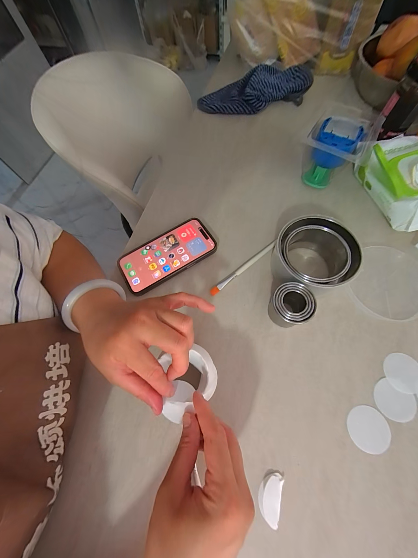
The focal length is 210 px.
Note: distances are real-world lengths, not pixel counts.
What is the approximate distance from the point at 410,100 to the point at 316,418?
55.7 cm

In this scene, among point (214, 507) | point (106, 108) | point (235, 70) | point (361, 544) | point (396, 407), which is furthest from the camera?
point (106, 108)

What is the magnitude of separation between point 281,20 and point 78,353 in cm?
80.8

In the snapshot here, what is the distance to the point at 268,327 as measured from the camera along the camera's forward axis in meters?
0.316

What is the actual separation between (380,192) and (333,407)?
1.131ft

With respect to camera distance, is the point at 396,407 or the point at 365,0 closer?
the point at 396,407

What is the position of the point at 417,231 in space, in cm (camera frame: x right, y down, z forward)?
(34.8, -8.0, 35.6)

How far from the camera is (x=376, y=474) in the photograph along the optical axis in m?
0.244

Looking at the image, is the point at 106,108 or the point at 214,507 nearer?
the point at 214,507

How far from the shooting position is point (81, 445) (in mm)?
272

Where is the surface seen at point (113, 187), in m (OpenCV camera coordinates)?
(-0.235, -0.226, 0.524)

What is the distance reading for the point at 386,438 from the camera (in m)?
0.257

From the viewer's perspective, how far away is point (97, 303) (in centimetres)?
25.2

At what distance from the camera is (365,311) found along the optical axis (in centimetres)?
31.6

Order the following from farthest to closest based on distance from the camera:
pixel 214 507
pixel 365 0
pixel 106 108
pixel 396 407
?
pixel 106 108 > pixel 365 0 > pixel 396 407 > pixel 214 507

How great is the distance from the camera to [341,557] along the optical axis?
0.222 m

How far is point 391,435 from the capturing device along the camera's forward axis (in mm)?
259

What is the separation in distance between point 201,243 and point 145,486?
0.331 meters

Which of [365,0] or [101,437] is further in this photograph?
[365,0]

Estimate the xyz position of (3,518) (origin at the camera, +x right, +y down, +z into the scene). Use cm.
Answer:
(-15.1, 17.5, 15.6)

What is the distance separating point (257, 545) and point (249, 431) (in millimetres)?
104

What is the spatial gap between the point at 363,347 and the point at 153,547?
31.0 centimetres

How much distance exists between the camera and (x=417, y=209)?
1.058 feet
